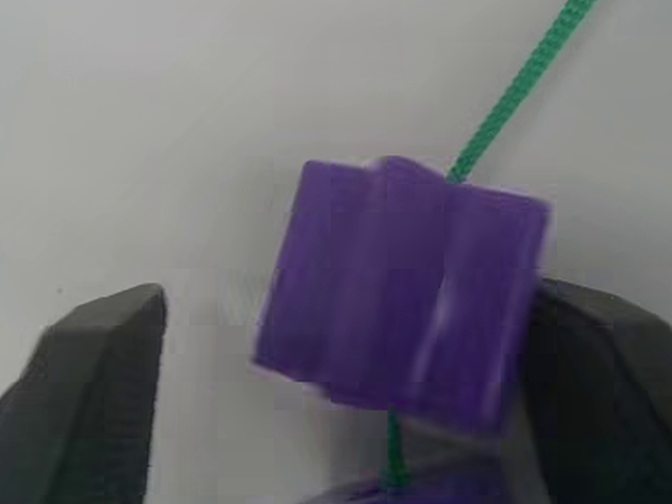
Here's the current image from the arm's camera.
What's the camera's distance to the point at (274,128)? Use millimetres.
111 millimetres from the camera.

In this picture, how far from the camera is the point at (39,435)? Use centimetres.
I'd estimate 6.0 centimetres.

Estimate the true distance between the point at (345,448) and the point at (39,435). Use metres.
Close to 0.049 metres.

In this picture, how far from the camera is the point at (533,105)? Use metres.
0.097 metres.

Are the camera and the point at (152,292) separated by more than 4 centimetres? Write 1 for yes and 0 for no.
1

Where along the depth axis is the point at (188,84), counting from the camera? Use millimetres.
The depth is 117 millimetres.

